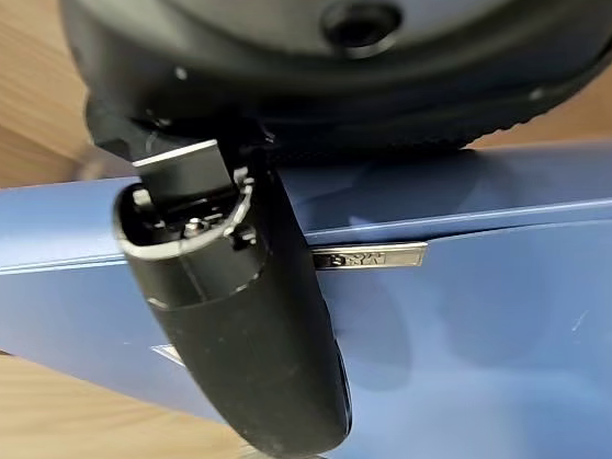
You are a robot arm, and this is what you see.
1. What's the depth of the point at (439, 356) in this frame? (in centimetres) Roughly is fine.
around 13 centimetres
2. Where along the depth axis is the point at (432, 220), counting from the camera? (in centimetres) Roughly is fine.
around 9 centimetres
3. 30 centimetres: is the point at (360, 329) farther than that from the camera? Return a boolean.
false
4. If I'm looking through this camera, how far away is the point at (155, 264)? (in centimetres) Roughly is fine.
around 6 centimetres
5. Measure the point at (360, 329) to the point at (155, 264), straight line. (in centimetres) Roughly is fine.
around 8 centimetres
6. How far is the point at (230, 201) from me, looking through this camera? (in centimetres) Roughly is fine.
around 7 centimetres
